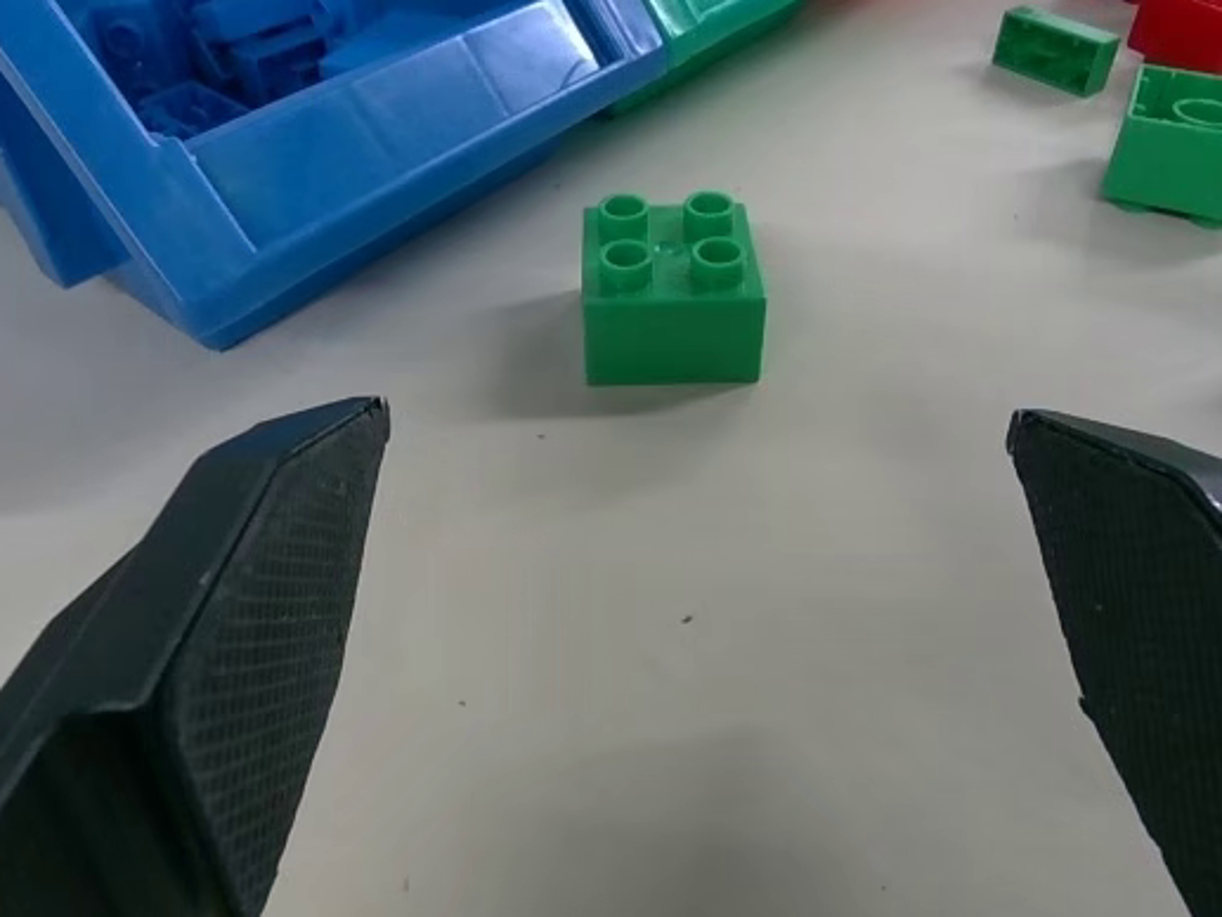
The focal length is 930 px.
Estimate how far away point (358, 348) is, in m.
0.18
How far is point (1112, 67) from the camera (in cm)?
26.8
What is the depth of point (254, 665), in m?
0.07
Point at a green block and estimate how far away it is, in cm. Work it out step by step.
Position in the image: (674, 284)
Endpoints: (582, 288), (764, 288)
Span in the image = 764 − 582 = 182 px
True span ≈ 3.1 cm
Distance = focal length × true span ÷ span in the image = 930 × 3.1 ÷ 182 = 15.8 cm
